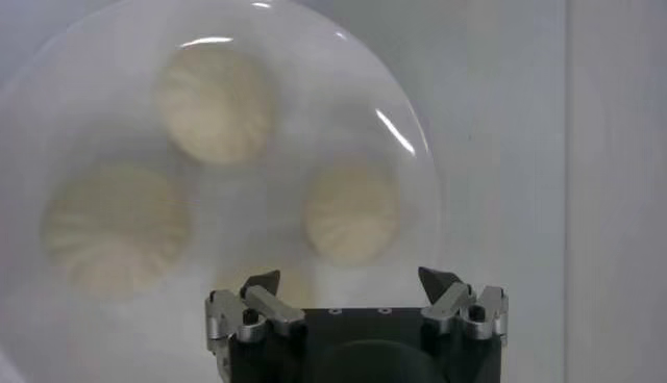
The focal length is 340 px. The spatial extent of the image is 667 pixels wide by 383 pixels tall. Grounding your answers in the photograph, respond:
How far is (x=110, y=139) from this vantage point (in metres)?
0.220

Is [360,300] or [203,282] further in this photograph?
[360,300]

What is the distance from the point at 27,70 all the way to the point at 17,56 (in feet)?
0.094

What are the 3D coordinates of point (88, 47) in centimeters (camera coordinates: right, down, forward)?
(-15.0, -9.1, 20.6)

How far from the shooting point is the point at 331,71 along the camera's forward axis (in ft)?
0.895

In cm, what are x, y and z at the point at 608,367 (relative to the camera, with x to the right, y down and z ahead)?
(33.1, 20.7, 41.4)

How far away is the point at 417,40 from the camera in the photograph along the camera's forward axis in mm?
321

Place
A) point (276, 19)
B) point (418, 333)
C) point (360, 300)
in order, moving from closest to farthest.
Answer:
1. point (418, 333)
2. point (276, 19)
3. point (360, 300)

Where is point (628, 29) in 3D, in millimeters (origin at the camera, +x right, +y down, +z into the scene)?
(380, -218, 442)

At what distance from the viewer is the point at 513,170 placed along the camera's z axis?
0.363 meters

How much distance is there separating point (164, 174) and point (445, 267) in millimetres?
254

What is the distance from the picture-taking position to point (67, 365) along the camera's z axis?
207mm

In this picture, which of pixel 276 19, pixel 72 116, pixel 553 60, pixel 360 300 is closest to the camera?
pixel 72 116

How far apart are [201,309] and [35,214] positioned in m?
0.115

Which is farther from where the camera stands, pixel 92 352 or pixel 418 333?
pixel 92 352

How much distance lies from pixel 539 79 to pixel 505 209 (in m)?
0.155

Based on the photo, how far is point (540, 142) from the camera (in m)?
0.380

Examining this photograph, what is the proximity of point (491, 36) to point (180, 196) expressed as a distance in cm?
33.9

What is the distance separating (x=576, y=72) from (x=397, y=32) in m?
0.248

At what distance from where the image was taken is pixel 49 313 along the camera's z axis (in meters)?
0.205

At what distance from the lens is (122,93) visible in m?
0.220

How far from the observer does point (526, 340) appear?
1.197 ft

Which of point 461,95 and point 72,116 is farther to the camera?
point 461,95
